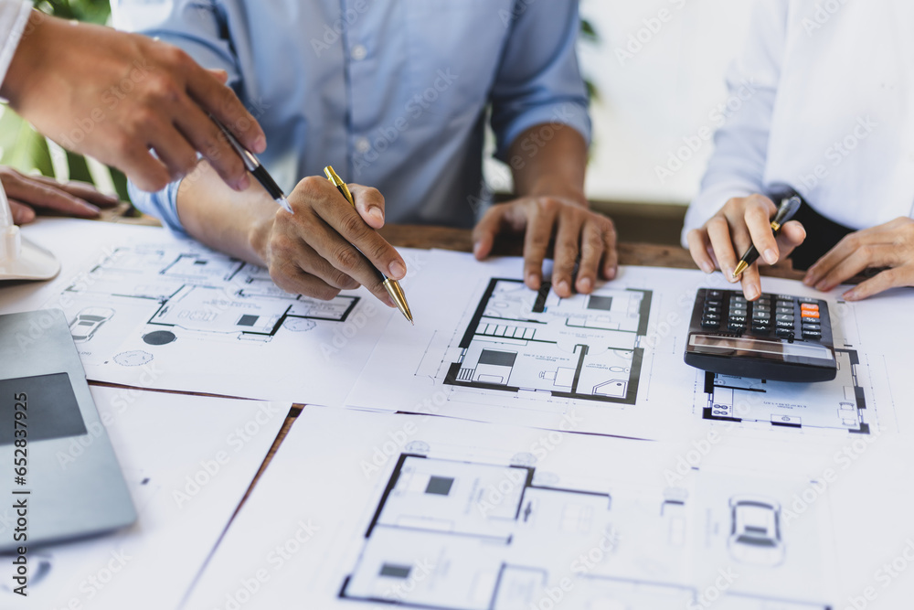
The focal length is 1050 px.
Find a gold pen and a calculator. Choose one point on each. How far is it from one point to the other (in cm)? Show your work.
Gold pen: pixel (387, 281), depth ≈ 80.5 cm
Calculator: pixel (760, 336), depth ≈ 78.5 cm
Offset across the image ≈ 28.3 cm
Depth offset = 80.5 − 78.5 = 2.0 cm
Straight-line distance = √(offset across the image² + depth offset²) = √(28.3² + 2.0²) = 28.4 cm
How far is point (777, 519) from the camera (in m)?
0.642
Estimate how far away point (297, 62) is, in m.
1.087
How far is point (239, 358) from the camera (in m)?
0.800
